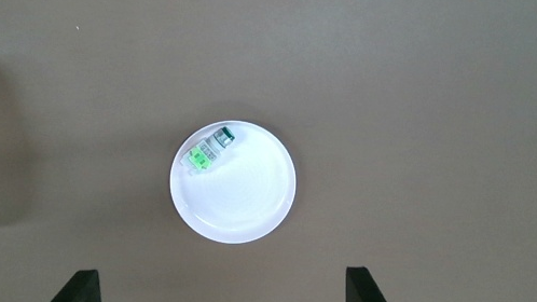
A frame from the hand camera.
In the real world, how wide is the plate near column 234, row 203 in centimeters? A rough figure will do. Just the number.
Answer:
18
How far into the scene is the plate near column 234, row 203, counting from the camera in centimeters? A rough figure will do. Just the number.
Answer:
63
